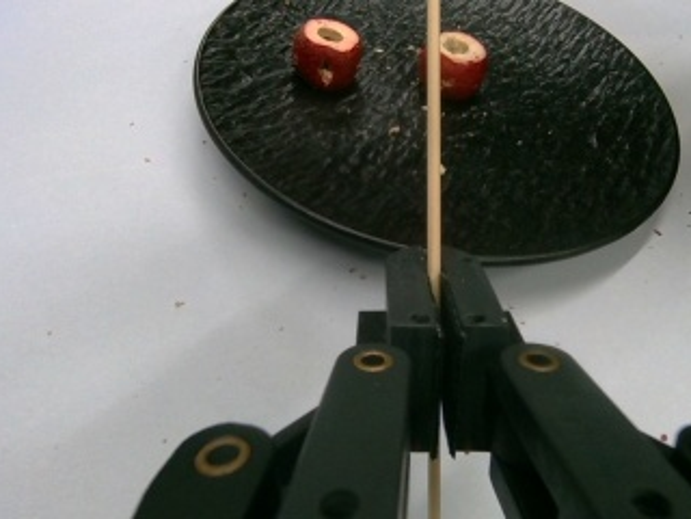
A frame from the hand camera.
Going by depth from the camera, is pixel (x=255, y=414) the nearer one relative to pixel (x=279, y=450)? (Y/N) N
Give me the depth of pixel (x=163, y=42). around 24.0 centimetres
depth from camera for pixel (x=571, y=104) around 21.3 centimetres
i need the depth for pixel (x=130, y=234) around 17.1 centimetres
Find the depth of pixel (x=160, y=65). around 22.8 centimetres
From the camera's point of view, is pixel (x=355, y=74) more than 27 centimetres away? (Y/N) N
